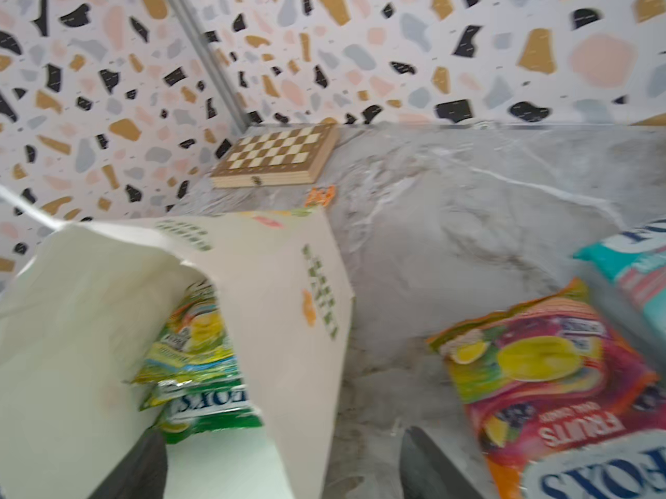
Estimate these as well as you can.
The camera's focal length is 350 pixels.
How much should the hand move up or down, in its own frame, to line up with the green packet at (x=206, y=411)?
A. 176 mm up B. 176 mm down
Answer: B
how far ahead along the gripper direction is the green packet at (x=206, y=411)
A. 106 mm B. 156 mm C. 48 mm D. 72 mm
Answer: B
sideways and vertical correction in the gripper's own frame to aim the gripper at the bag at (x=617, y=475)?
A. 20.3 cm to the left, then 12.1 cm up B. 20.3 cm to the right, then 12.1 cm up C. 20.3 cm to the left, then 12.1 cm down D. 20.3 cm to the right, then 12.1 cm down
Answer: D
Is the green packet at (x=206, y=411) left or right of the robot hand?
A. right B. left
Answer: B
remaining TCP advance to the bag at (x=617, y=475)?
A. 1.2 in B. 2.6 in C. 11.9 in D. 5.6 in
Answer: B
